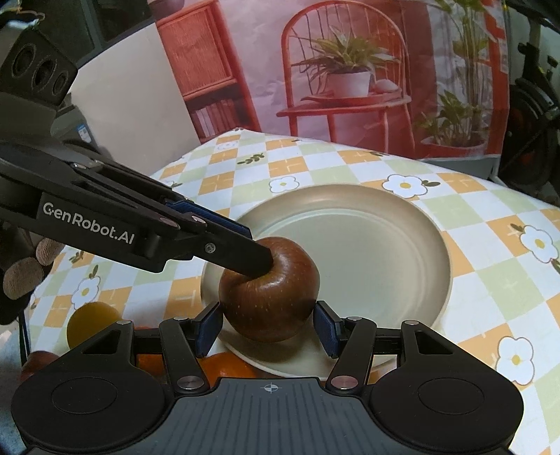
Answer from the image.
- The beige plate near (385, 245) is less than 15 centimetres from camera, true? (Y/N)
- N
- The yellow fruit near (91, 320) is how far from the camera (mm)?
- 173 millimetres
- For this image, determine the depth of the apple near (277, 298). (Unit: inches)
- 4.9 inches
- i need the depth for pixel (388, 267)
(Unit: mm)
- 192 millimetres
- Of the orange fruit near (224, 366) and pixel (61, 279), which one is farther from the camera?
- Pixel (61, 279)
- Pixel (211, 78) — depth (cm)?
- 66.7 centimetres
